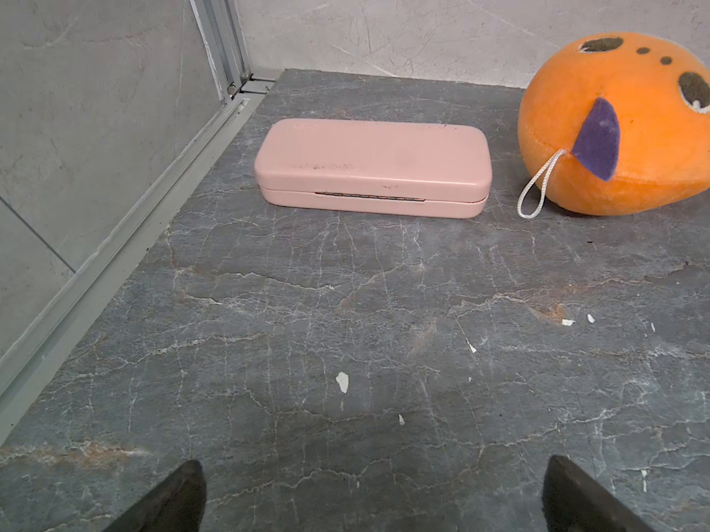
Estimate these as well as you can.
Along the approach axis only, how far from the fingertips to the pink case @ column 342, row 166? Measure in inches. 6.8 in
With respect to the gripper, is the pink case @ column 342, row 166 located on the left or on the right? Left
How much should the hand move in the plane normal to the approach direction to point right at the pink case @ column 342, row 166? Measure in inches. 0.8 in left, 2.2 in up
